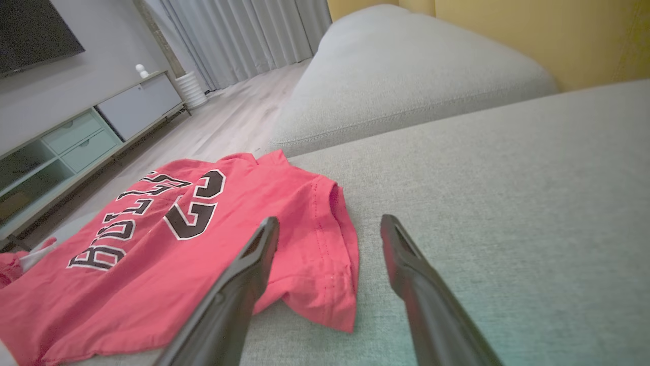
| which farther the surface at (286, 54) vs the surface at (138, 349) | surface at (286, 54) |
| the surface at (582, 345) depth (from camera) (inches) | 4 |
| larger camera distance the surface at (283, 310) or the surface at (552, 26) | surface at (552, 26) |
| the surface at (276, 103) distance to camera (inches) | 79 |
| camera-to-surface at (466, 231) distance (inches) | 6 |
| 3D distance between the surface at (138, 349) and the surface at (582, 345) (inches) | 10 |
